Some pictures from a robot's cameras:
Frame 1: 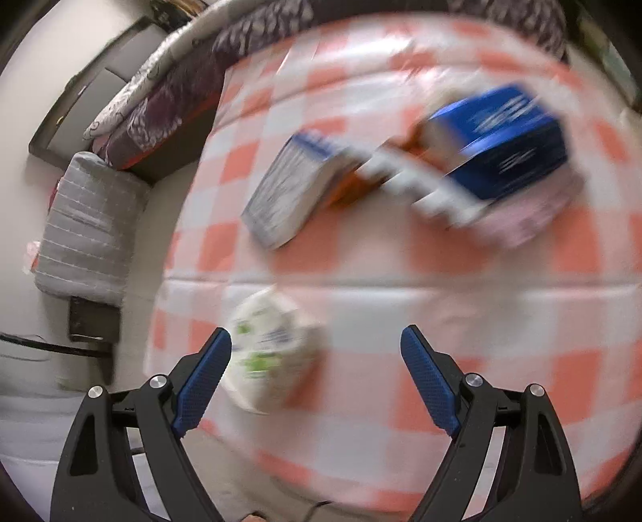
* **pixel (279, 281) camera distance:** 0.207 meters
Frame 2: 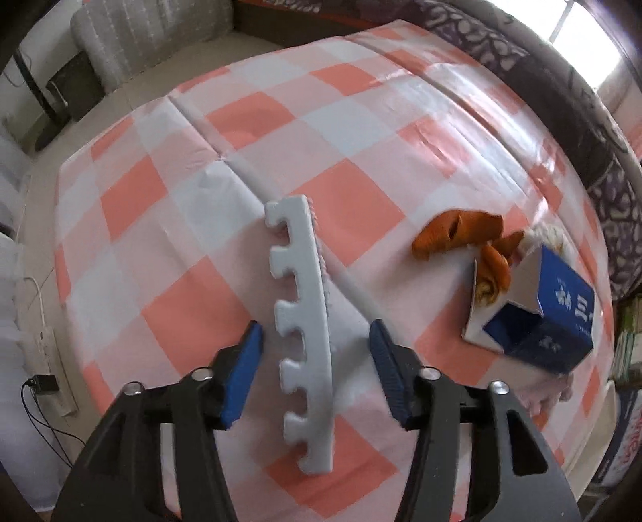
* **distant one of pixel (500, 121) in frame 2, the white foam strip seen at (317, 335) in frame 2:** Pixel (500, 121) in frame 2
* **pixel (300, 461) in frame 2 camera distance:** 0.099 meters
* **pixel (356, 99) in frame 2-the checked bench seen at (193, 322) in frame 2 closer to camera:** The checked bench seen at (193, 322) in frame 2
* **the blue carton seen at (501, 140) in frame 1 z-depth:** 0.115 meters
